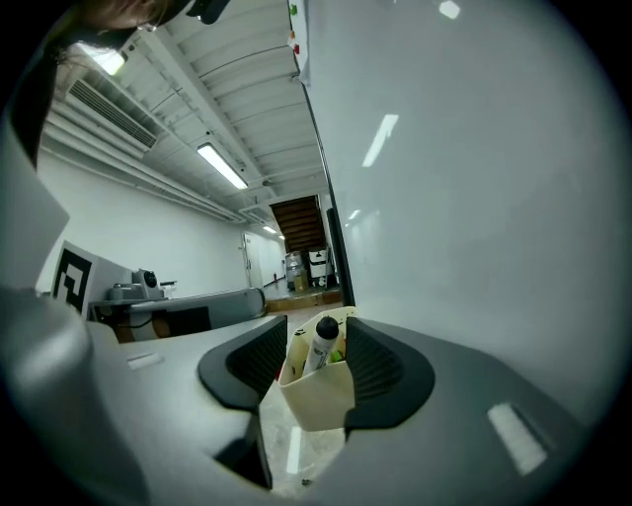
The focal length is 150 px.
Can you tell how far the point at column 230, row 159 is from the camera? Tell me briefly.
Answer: About 1.91 metres.
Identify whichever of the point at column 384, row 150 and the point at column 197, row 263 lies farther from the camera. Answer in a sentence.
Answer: That would be the point at column 197, row 263.
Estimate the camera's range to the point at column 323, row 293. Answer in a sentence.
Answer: It's roughly 3.11 metres from the lens.
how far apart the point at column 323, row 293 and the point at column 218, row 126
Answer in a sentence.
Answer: It's about 3.24 metres.
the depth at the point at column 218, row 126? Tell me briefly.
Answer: 1.16 metres from the camera.
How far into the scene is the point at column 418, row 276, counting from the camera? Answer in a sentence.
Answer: The depth is 0.06 metres.
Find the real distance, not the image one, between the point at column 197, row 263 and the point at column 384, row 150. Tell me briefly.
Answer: 3.28 metres or so.
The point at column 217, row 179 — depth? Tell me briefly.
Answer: Roughly 2.29 metres.
